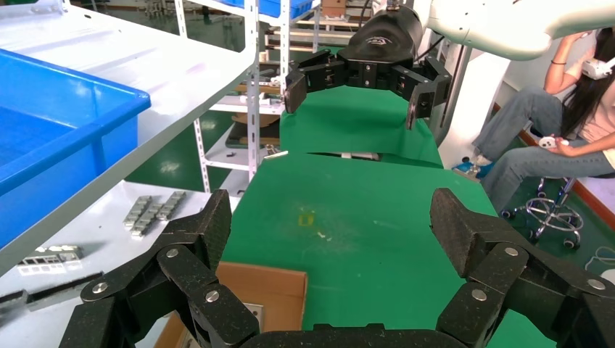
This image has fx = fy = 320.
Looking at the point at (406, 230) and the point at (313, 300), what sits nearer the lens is the point at (313, 300).
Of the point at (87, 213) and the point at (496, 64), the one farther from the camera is the point at (496, 64).
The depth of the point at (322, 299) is 52.6 cm.
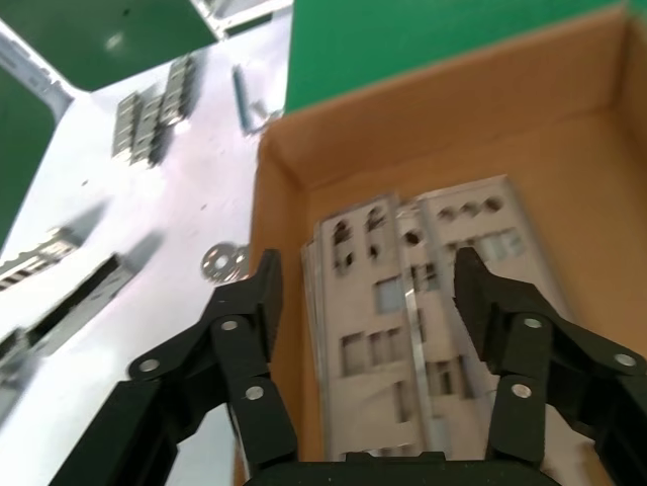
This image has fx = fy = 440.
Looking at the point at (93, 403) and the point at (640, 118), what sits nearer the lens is the point at (640, 118).
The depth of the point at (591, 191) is 19.9 cm.
